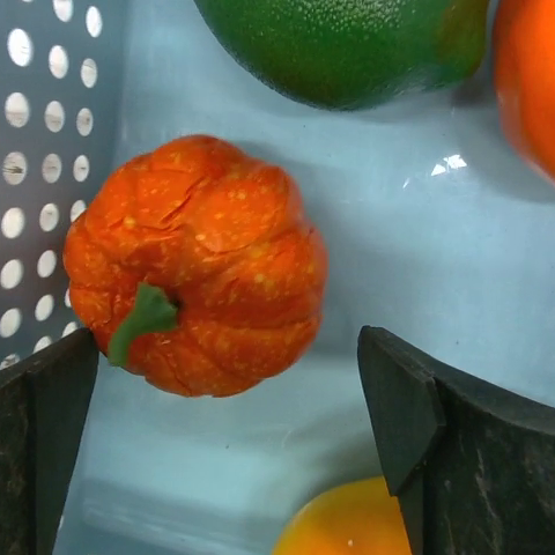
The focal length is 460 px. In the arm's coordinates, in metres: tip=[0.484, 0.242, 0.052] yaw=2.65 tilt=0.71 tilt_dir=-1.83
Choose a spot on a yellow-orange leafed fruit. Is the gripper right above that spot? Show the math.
Yellow-orange leafed fruit: pixel (355, 519)
Where the gripper would land: (227, 335)
Error right in the picture ≈ 0.043 m
Error up in the picture ≈ -0.062 m
Picture right, in the arm's axes = (cos(yaw), sin(yaw)) = (cos(2.65), sin(2.65)) = (-0.882, 0.472)
Picture up, in the arm's axes = (-sin(yaw), cos(yaw)) = (-0.472, -0.882)
Move = error right · picture right + error up · picture up = 0.043 · (-0.882, 0.472) + (-0.062) · (-0.472, -0.882) = (-0.009, 0.075) m
New position = tip + move = (0.484, 0.242) + (-0.009, 0.075) = (0.475, 0.317) m
Length of the move = √((-0.009)² + 0.075²) = 0.076 m
Lined up (within 0.02 m)? 0.076 ≥ 0.02, so no
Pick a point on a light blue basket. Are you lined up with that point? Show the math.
Light blue basket: pixel (460, 254)
Where the gripper would land: (227, 335)
Error right in the picture ≈ 0.077 m
Error up in the picture ≈ 0.025 m
Picture right, in the arm's axes = (cos(yaw), sin(yaw)) = (cos(2.65), sin(2.65)) = (-0.882, 0.472)
Picture up, in the arm's axes = (-sin(yaw), cos(yaw)) = (-0.472, -0.882)
Move = error right · picture right + error up · picture up = 0.077 · (-0.882, 0.472) + 0.025 · (-0.472, -0.882) = (-0.080, 0.014) m
New position = tip + move = (0.484, 0.242) + (-0.080, 0.014) = (0.404, 0.256) m
Length of the move = √((-0.080)² + 0.014²) = 0.081 m
Lined up (within 0.02 m)? 0.081 ≥ 0.02, so no
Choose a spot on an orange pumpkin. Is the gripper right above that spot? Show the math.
Orange pumpkin: pixel (195, 259)
Where the gripper would land: (227, 335)
Error right in the picture ≈ -0.003 m
Error up in the picture ≈ 0.029 m
Picture right, in the arm's axes = (cos(yaw), sin(yaw)) = (cos(2.65), sin(2.65)) = (-0.882, 0.472)
Picture up, in the arm's axes = (-sin(yaw), cos(yaw)) = (-0.472, -0.882)
Move = error right · picture right + error up · picture up = -0.003 · (-0.882, 0.472) + 0.029 · (-0.472, -0.882) = (-0.011, -0.027) m
New position = tip + move = (0.484, 0.242) + (-0.011, -0.027) = (0.473, 0.215) m
Length of the move = √((-0.011)² + (-0.027)²) = 0.029 m
Lined up (within 0.02 m)? 0.029 ≥ 0.02, so no
